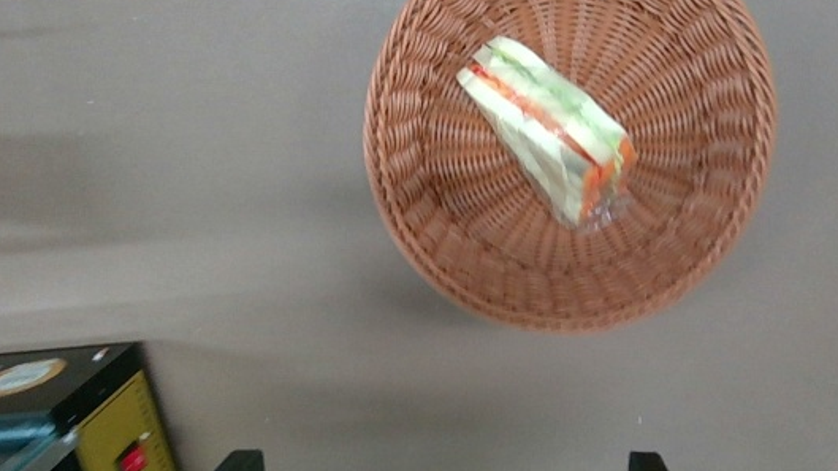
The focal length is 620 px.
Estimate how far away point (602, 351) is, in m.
0.551
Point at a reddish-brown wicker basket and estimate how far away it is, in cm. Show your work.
Location: (415, 208)
Edge pixels: (388, 32), (750, 213)
Span in the image = √((750 − 388)² + (213 − 32)²) = 405 px
Actual span ≈ 28.7 cm
Distance = focal length × actual span / span in the image = 620 × 28.7 / 405 = 43.9 cm
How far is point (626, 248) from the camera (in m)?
0.502
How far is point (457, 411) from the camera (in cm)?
57.1
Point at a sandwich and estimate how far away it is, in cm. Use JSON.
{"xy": [548, 132], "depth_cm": 38.4}
